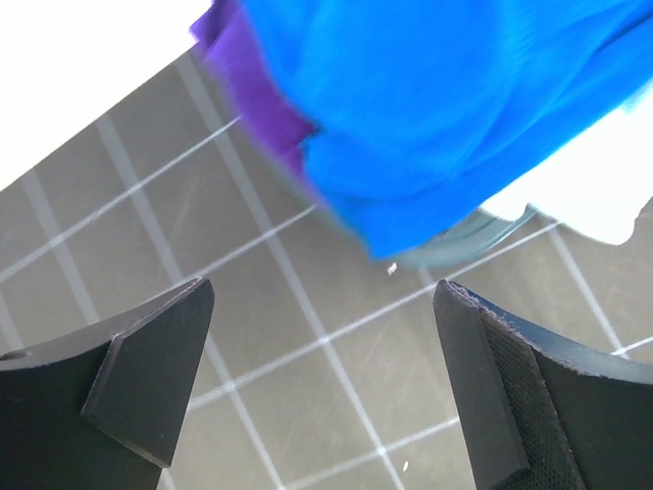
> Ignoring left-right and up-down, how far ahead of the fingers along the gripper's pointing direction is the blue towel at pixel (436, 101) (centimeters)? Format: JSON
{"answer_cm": 11.4}
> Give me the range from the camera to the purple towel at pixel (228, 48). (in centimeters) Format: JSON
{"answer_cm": 26.0}
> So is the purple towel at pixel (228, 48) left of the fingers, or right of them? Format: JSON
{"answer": "left"}
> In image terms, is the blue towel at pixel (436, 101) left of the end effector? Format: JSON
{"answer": false}
